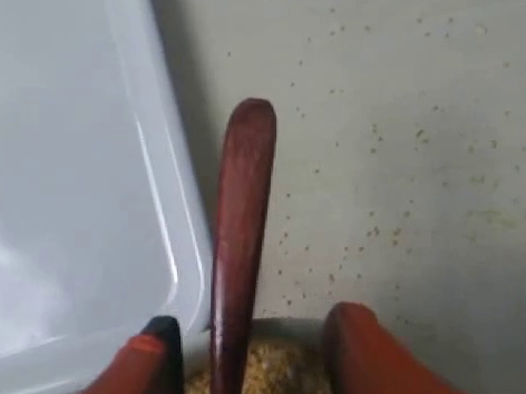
Horizontal and vertical move so the jaws point at the spoon? -> 7 mm left, 13 mm up
Does the white tray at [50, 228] lie on the left-hand or right-hand side of the gripper? -> Left
Along the tool's pointing axis, how far past the tip is the white tray? -> Approx. 100 mm
i need the depth for the spoon -> Approx. 112 mm
